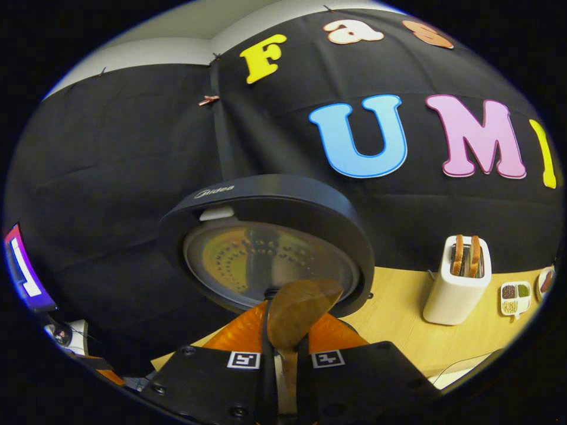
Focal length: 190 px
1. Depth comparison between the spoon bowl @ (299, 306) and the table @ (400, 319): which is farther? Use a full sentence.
As for the spoon bowl @ (299, 306) and the table @ (400, 319), the farther away is the table.
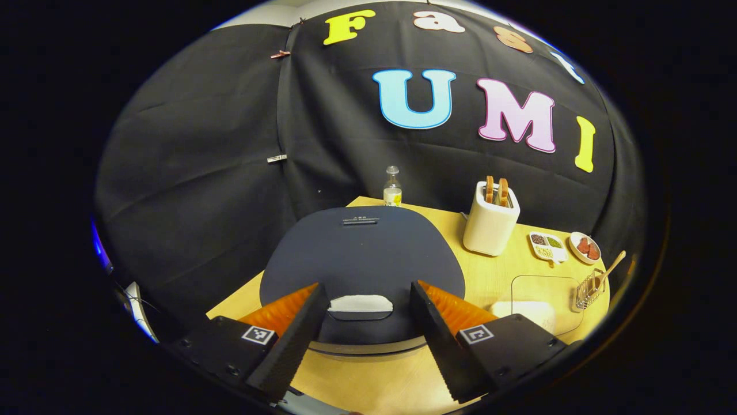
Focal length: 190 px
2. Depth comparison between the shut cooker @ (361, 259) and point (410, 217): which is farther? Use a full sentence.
As for the shut cooker @ (361, 259) and point (410, 217), the farther away is point (410, 217).
